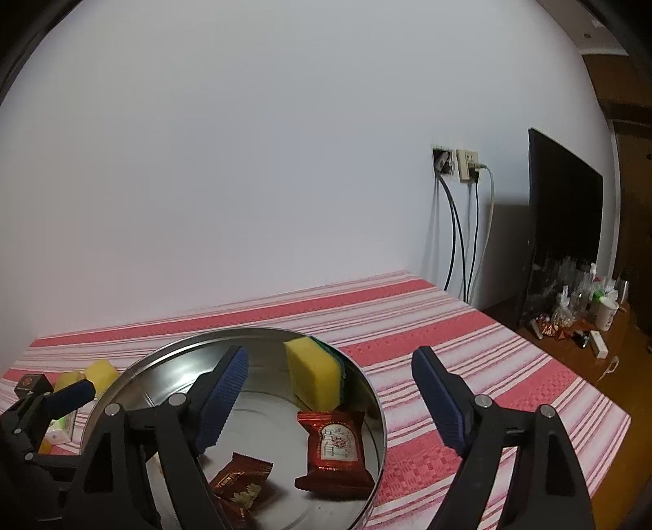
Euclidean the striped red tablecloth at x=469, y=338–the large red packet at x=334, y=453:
26.1 cm
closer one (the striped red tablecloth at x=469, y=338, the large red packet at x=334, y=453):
the large red packet
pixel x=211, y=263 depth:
47.2 cm
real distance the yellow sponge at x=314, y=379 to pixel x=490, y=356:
23.9 cm
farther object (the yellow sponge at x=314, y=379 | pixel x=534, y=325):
pixel x=534, y=325
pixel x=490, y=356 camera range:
27.3 cm
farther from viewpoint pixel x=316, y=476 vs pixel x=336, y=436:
pixel x=336, y=436
